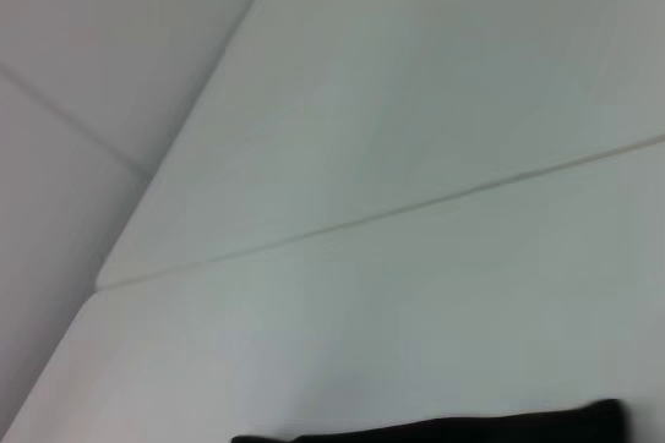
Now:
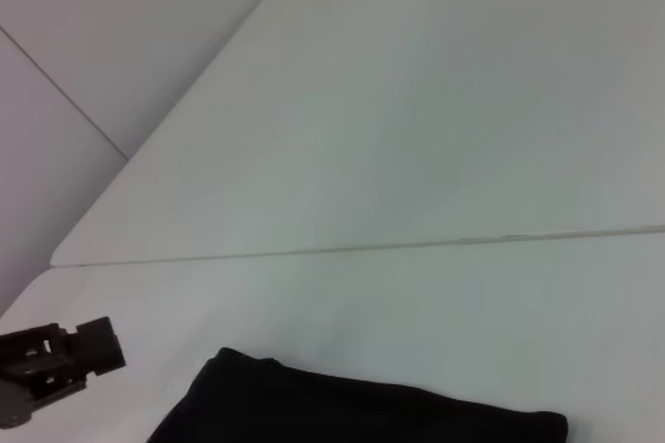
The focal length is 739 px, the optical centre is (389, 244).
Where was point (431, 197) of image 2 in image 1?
[443, 152]
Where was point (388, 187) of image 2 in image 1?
[400, 152]
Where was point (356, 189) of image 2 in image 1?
[370, 159]
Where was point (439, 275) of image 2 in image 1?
[460, 225]
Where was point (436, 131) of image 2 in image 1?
[438, 88]
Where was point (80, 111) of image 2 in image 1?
[98, 138]
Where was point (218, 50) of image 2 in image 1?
[220, 56]
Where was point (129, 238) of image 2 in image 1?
[164, 249]
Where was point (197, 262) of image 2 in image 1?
[231, 259]
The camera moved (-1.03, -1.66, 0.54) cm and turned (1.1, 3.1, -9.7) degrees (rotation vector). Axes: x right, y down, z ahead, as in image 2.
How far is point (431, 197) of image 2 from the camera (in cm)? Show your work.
In image 1: (443, 152)
Lens distortion: small
Corrected for the turn = (443, 152) rotated by (-1.1, -3.1, 9.7) degrees = (416, 174)
Parallax in y = 174 - 197 = -23 px
Pixels from centre = 174 - 244 = -70 px
Depth = (focal length * move down - pixels from centre * move ahead) / parallax = (739 * (-1.66) - (-70) * 0.54) / (-23) = (-1226.74 - (-37.8)) / (-23) = -1188.94 / (-23) = 51.7 cm
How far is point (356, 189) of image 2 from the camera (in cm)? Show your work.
In image 1: (370, 159)
Lens distortion: small
Corrected for the turn = (370, 159) rotated by (-1.1, -3.1, 9.7) degrees = (344, 168)
Parallax in y = 168 - 189 = -21 px
Pixels from centre = 168 - 244 = -76 px
Depth = (focal length * move down - pixels from centre * move ahead) / parallax = (739 * (-1.66) - (-76) * 0.54) / (-21) = (-1226.74 - (-41.04)) / (-21) = -1185.7 / (-21) = 56.5 cm
